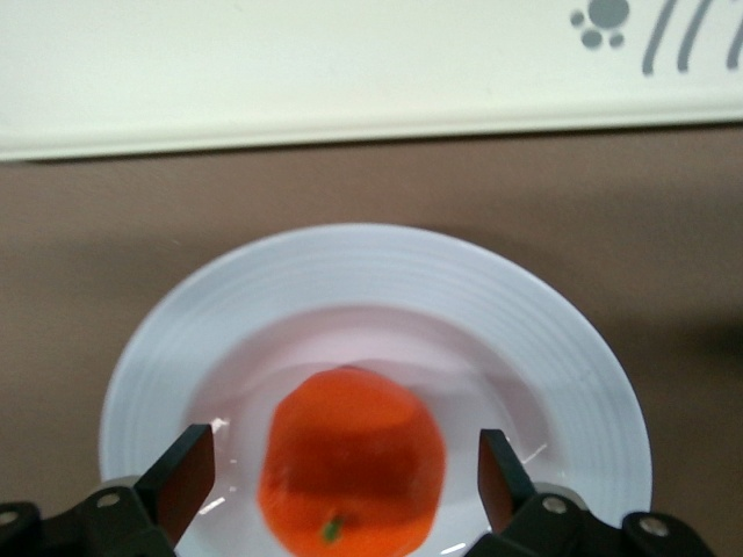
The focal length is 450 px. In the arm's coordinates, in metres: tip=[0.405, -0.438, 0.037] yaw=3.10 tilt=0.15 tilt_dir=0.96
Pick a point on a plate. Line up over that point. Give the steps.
Plate: at (416, 306)
Where the gripper would land: (346, 453)
Error right in the image ≈ 0.025 m
Error up in the image ≈ 0.052 m
Image right, in the arm's axes = (cos(yaw), sin(yaw)) = (cos(3.10), sin(3.10)) = (-0.999, 0.042)
Image up, in the arm's axes = (-sin(yaw), cos(yaw)) = (-0.042, -0.999)
Move = error right × image right + error up × image up = 0.025 × (-0.999, 0.042) + 0.052 × (-0.042, -0.999) = (-0.027, -0.051) m
New position = tip + move = (0.405, -0.438) + (-0.027, -0.051) = (0.378, -0.489) m
Distance to move = √((-0.027)² + (-0.051)²) = 0.058 m
Lined up to begin with (within 0.02 m)? 0.058 ≥ 0.02, so no
